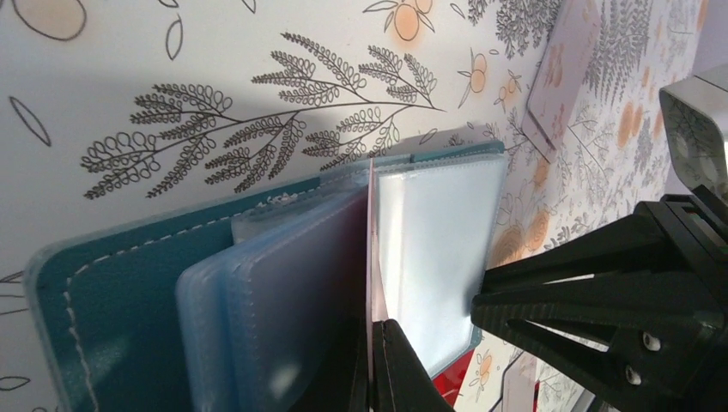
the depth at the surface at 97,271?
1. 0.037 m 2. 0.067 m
2
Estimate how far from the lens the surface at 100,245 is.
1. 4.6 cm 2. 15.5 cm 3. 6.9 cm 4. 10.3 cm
3
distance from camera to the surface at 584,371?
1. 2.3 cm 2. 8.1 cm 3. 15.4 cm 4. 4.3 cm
3
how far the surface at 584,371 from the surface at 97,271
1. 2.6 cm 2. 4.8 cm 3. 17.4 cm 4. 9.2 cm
3
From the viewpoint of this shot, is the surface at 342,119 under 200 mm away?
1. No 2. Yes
2
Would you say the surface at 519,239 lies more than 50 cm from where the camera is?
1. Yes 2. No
2
